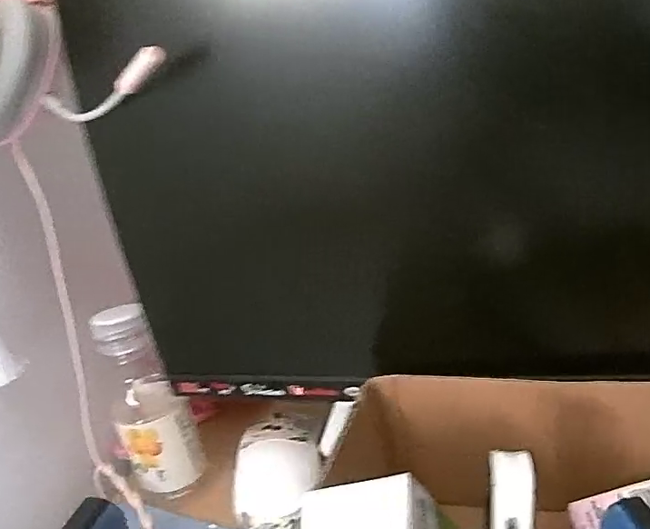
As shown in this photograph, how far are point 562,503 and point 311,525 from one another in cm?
18.0

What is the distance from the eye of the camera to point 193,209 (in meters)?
0.288

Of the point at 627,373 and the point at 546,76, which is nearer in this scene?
the point at 546,76

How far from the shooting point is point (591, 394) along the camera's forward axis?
261mm

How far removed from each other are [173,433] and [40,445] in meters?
0.105

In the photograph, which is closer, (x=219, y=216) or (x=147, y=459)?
(x=219, y=216)

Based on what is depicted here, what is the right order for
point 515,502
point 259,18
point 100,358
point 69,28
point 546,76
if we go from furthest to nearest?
point 100,358
point 69,28
point 259,18
point 546,76
point 515,502

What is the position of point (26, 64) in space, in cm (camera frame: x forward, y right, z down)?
(27.2, -16.8, -11.7)

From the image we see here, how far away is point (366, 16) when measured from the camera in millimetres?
223

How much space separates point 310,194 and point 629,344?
0.586 ft

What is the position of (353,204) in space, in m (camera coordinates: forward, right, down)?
(0.264, 0.013, -0.029)

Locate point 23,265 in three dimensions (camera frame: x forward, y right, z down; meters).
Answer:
(0.345, -0.206, -0.005)

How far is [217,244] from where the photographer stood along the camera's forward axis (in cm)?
29.4

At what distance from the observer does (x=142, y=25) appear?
0.811ft

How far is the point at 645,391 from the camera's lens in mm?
250

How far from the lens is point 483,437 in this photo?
0.960 ft

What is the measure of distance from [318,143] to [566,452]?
21.1cm

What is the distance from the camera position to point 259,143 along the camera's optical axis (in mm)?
262

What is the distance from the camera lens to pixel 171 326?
328 mm

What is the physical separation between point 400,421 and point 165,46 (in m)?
0.235

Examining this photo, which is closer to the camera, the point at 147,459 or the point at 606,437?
the point at 606,437

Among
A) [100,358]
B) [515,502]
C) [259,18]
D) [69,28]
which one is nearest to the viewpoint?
[515,502]

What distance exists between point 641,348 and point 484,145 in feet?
0.440
